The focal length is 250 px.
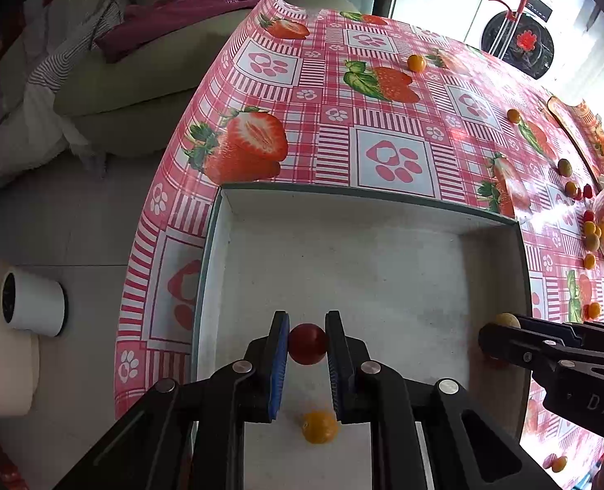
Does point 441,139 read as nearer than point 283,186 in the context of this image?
No

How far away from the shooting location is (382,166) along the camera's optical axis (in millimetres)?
191

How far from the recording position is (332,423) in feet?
0.369

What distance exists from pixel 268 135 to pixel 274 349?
17.1 centimetres

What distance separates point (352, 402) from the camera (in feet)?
0.218

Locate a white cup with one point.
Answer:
(32, 306)

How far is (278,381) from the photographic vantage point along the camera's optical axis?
0.254ft

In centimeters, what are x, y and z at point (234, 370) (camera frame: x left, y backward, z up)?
(2.3, -7.6, -4.2)

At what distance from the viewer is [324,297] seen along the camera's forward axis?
0.151 meters

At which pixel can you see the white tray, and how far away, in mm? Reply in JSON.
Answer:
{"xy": [367, 195], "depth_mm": 143}

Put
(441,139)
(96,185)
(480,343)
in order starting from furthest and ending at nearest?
(96,185)
(441,139)
(480,343)

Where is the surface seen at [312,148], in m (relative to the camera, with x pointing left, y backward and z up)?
(-0.008, -0.196, 0.079)

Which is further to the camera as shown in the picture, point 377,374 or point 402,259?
point 402,259

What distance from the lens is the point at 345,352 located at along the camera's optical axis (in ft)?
0.288

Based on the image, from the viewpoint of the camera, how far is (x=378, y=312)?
149mm

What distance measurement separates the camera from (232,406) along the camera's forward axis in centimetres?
6.0

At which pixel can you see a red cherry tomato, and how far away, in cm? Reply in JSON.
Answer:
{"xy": [307, 343], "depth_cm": 11.3}

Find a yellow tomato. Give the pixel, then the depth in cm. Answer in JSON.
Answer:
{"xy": [320, 426], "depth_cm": 10.9}

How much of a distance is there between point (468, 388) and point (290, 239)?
0.166 m

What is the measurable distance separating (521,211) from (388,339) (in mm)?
194

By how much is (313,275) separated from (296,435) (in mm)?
102
